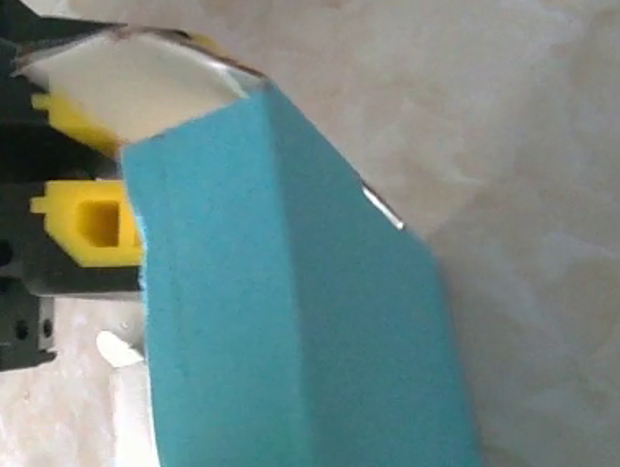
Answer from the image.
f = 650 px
range to the raised teal wall at pixel (295, 331) (meters)	0.08
farther from camera (the spot at pixel (414, 74) vs the spot at pixel (499, 351))	spot at pixel (414, 74)
measured distance the spot at pixel (280, 308) to the spot at pixel (103, 4) (meters)	0.33
depth of the spot at pixel (329, 292) (meters)	0.10
the spot at pixel (103, 4) camera range (meters)	0.36
3D distance between the raised teal wall at pixel (295, 331) and the spot at pixel (71, 166) (meters)	0.12
the spot at pixel (280, 308) depth estimate (meters)	0.08
